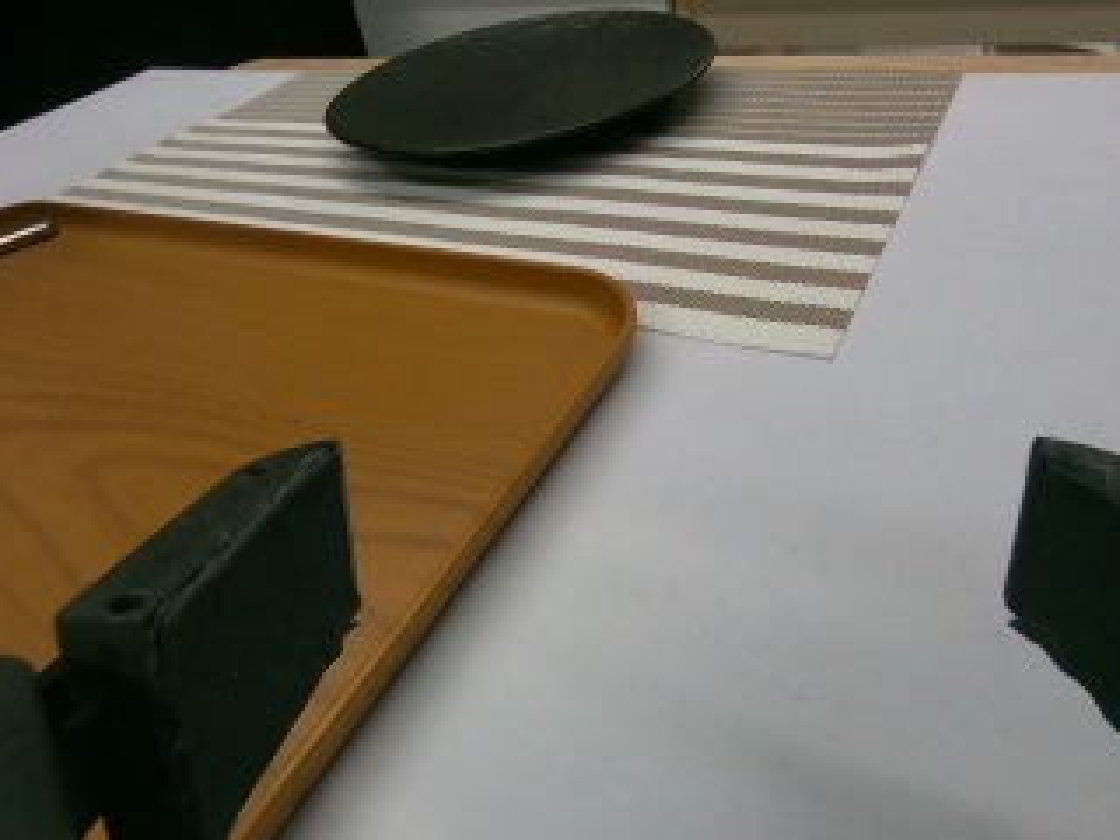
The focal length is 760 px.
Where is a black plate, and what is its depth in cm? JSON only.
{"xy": [509, 85], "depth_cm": 42.9}
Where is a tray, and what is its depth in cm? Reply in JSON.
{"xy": [155, 348], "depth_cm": 27.4}
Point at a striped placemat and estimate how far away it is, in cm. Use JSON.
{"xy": [726, 204], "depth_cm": 30.3}
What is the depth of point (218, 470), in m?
0.216
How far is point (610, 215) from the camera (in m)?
0.310
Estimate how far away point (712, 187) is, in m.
0.317
